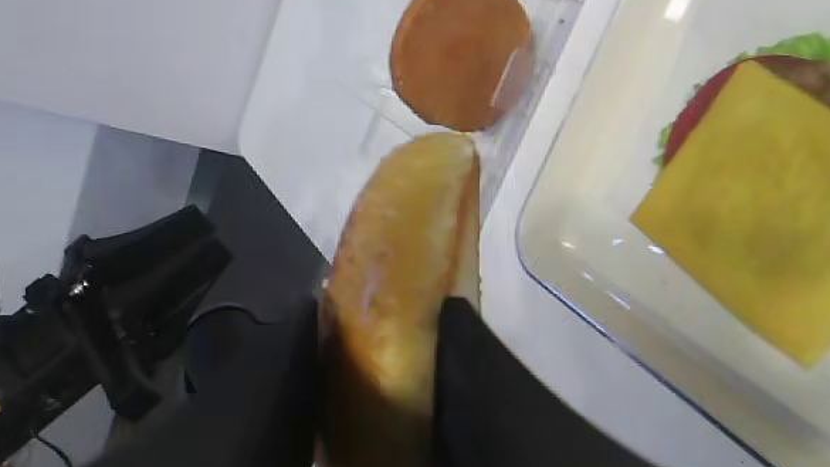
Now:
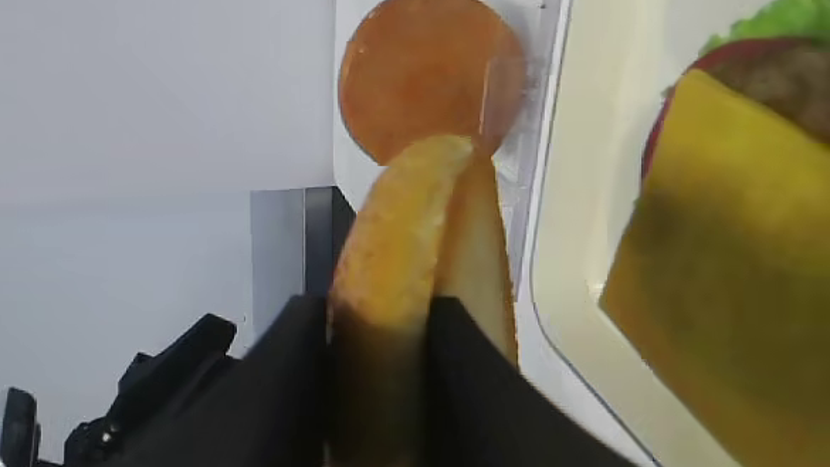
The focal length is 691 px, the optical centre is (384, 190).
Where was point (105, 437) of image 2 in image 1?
[76, 290]
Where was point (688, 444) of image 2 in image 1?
[644, 342]
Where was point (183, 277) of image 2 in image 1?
[2, 220]
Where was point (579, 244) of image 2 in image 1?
[561, 202]
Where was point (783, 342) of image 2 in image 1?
[790, 232]
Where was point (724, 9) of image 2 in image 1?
[731, 44]
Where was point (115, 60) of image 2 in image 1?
out of view
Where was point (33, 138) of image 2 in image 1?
out of view
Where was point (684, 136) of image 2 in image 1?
[735, 103]
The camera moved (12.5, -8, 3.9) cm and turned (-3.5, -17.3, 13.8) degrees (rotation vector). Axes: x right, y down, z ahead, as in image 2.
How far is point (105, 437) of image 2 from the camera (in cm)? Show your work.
Match in image 1: (76, 290)
Lens distortion: small
Corrected for the turn = (76, 290) rotated by (3.5, 17.3, -13.8) degrees = (327, 282)
Shift in x = 327 - 105 = 222 px
Pixels from centre = 327 - 384 = -57 px
Depth = (focal length × move right - pixels from centre × move ahead) / shift = (691 × 12.5 - (-57) × 3.9) / 222 = (8637.5 - (-222.3)) / 222 = 8859.8 / 222 = 39.9 cm
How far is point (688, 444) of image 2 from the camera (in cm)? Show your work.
Match in image 1: (644, 342)
Lens distortion: small
Corrected for the turn = (644, 342) rotated by (3.5, 17.3, -13.8) degrees = (948, 217)
Shift in x = 948 - 688 = 260 px
Pixels from centre = 948 - 384 = 564 px
Depth = (focal length × move right - pixels from centre × move ahead) / shift = (691 × 12.5 - 564 × 3.9) / 260 = (8637.5 - 2199.6) / 260 = 6437.9 / 260 = 24.8 cm
